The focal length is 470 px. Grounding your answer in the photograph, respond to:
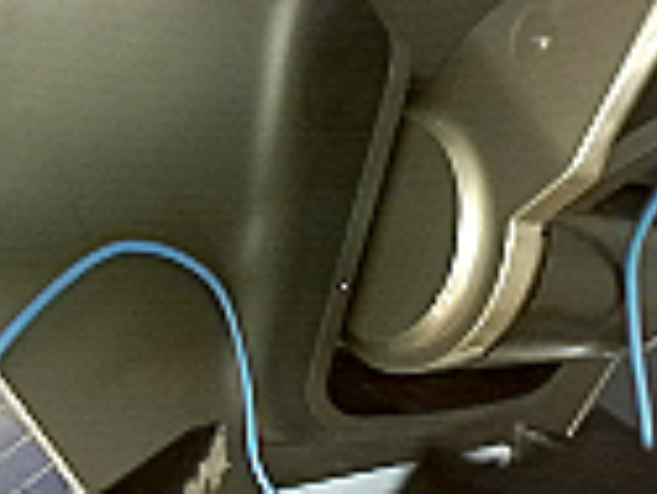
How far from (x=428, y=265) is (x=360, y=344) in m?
0.052

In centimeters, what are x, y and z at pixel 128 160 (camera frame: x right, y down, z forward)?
(-8.0, -3.5, 18.3)

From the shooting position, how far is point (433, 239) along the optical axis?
0.611 ft

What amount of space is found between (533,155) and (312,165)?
88 millimetres

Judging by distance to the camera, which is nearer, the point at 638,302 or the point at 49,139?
the point at 49,139

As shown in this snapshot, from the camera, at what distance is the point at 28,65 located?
157 millimetres

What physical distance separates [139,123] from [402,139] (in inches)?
4.23

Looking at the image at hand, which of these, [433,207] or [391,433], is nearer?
[433,207]

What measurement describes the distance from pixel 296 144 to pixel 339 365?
0.126 metres

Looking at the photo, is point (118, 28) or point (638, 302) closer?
point (118, 28)

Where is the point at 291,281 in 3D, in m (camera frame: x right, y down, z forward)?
(-0.018, 0.016, 0.221)

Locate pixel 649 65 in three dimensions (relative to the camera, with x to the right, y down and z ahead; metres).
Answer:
(0.094, -0.054, 0.152)

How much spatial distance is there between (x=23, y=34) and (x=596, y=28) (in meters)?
0.188

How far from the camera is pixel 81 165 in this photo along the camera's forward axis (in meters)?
0.172

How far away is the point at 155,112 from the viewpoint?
186mm

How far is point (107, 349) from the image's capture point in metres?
0.188

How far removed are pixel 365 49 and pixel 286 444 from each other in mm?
195

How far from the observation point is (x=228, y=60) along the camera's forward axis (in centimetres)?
19.8

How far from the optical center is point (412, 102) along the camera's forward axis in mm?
204

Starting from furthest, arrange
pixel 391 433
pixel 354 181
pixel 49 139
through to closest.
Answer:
pixel 391 433
pixel 354 181
pixel 49 139

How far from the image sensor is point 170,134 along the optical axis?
191 millimetres

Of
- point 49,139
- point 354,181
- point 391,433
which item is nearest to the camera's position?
point 49,139

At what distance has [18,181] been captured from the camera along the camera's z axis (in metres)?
0.159
